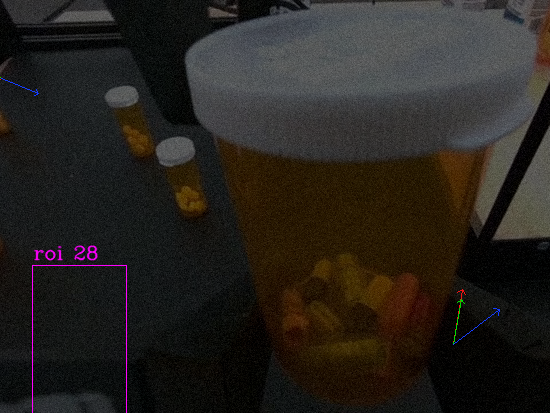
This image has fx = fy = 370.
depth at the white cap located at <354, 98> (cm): 3.9
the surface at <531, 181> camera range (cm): 24.6
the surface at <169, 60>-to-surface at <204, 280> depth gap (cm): 20.0
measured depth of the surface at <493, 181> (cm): 24.9
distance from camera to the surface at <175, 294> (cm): 25.7
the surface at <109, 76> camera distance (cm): 49.2
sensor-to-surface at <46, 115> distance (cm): 43.2
